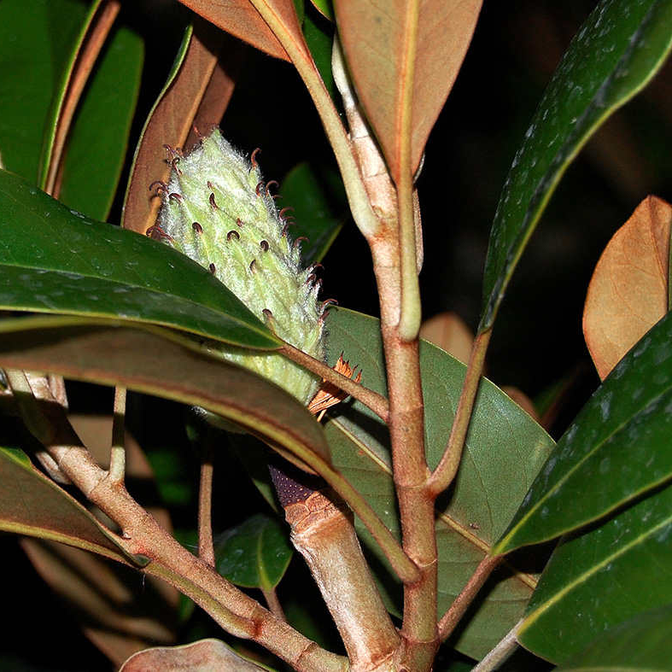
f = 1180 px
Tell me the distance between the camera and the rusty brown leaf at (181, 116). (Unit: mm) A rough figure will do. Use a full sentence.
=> The camera is separated from the rusty brown leaf at (181, 116) by 380 millimetres.
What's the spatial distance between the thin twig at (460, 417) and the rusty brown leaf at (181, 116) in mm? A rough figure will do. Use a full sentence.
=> The distance from the thin twig at (460, 417) to the rusty brown leaf at (181, 116) is 142 millimetres.
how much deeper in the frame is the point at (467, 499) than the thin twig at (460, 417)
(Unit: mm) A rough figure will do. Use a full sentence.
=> The offset in depth of the point at (467, 499) relative to the thin twig at (460, 417) is 62 millimetres.
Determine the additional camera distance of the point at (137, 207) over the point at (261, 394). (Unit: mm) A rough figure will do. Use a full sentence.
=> From the viewpoint, the point at (137, 207) is farther than the point at (261, 394) by approximately 107 millimetres.
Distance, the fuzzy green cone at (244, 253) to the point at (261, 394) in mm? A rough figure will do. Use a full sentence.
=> In the real scene, the fuzzy green cone at (244, 253) and the point at (261, 394) are separated by 69 millimetres, point to point.
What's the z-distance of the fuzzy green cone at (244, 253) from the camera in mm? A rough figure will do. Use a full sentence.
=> The fuzzy green cone at (244, 253) sits 327 millimetres from the camera.
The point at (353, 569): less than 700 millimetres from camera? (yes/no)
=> yes
